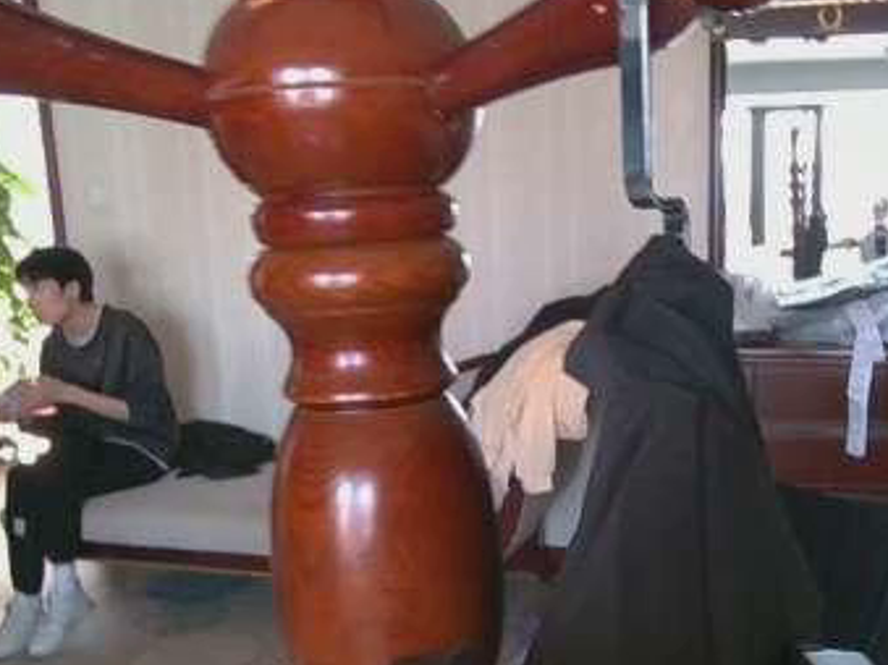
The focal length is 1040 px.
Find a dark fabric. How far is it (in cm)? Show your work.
Pixel: (85, 464)
Edges: (8, 547), (116, 444)
Span in the image = √((116 − 8)² + (547 − 444)²) = 149 px
Real span ≈ 44.5 cm
Distance = focal length × real span ÷ span in the image = 1040 × 44.5 ÷ 149 = 310.6 cm
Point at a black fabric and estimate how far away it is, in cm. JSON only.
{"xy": [213, 449], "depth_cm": 368.1}
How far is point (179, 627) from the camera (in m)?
3.262
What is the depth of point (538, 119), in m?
3.356
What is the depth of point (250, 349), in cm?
380.7
